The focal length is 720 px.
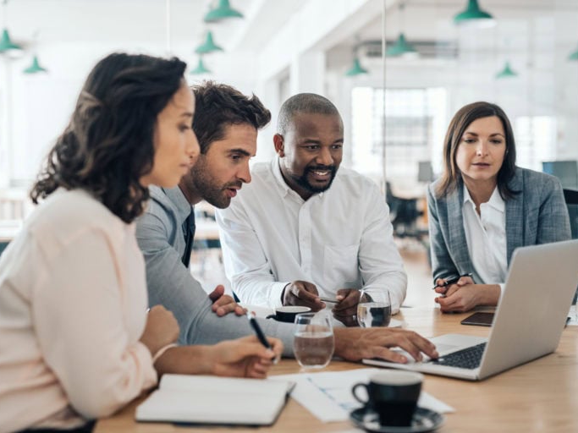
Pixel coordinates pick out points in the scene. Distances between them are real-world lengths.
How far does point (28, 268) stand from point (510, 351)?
89 centimetres

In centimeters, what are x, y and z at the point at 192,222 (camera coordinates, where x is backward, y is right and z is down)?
(-215, -29, 2)

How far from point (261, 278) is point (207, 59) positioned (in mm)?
5764

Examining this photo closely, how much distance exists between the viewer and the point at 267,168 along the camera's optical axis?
104 inches

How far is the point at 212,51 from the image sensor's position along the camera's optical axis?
5.95 meters

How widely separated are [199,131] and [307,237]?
2.18 feet

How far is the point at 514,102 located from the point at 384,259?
2.56 meters

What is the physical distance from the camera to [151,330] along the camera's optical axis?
138cm

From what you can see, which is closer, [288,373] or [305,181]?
[288,373]

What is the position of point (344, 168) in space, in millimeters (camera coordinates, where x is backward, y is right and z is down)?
(-2753, 213, -182)

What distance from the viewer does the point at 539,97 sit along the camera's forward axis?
14.1ft

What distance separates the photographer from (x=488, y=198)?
8.87ft

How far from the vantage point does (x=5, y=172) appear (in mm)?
5313

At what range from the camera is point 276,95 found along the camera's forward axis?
8.56 meters

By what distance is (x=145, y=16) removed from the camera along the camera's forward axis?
6.50 metres

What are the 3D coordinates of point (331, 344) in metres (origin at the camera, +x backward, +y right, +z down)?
(-1.41, 0.08, 0.25)

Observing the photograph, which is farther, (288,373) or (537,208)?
(537,208)

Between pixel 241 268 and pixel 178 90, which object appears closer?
pixel 178 90

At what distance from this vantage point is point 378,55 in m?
11.2

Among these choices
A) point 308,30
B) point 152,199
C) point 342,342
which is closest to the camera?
point 342,342

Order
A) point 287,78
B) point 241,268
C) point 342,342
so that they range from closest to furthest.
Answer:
1. point 342,342
2. point 241,268
3. point 287,78

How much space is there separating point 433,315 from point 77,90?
1.18 m

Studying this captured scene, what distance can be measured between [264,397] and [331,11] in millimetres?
5265
